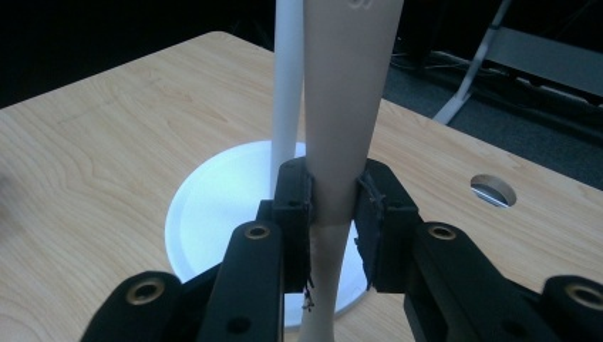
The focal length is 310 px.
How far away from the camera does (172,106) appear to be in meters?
0.430

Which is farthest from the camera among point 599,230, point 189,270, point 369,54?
point 599,230

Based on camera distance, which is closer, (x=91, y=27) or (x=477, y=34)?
(x=91, y=27)

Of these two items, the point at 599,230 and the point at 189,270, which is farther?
the point at 599,230

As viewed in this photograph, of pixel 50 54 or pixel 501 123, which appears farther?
pixel 501 123

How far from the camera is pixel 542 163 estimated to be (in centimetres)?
131.8

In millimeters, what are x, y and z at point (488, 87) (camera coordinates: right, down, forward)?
(1070, -473, 1752)

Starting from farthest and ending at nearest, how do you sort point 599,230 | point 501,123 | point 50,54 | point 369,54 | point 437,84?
point 437,84 > point 501,123 > point 50,54 > point 599,230 > point 369,54

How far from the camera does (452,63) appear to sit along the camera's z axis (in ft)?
6.096

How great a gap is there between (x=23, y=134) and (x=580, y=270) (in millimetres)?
619

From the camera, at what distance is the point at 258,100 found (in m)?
0.452

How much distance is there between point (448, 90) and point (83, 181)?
1792 mm

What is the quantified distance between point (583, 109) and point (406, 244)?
219.1 centimetres

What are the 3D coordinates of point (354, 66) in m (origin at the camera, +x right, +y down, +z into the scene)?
(0.012, -0.023, 0.068)

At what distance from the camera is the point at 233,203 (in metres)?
0.306

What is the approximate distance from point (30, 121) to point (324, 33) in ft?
1.563

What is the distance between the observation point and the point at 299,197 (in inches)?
3.08

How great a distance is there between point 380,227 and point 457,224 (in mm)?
282

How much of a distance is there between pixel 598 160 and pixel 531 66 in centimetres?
51.0

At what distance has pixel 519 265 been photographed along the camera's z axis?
0.287 m

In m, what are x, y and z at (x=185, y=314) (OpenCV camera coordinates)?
(-0.023, 0.028, 0.060)

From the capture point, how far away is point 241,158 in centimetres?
34.9

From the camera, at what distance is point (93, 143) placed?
0.368 meters
